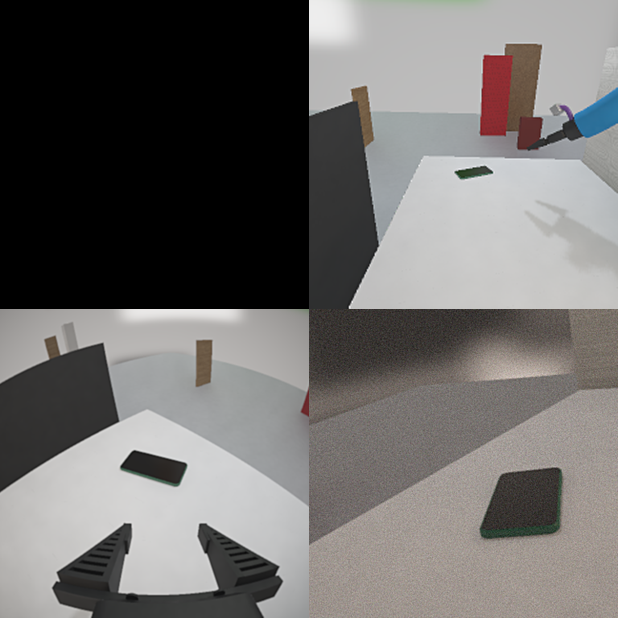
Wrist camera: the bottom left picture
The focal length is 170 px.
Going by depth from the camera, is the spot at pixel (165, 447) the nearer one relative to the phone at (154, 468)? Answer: nope
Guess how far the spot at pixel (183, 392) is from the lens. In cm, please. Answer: It's roughly 240.4 cm from the lens.
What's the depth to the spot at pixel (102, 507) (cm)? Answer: Maybe 32.1 cm.
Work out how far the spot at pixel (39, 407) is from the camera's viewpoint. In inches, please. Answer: I'd say 22.1 in.
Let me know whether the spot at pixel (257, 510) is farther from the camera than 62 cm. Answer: nope
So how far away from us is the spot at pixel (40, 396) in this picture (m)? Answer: 0.541 m from the camera.
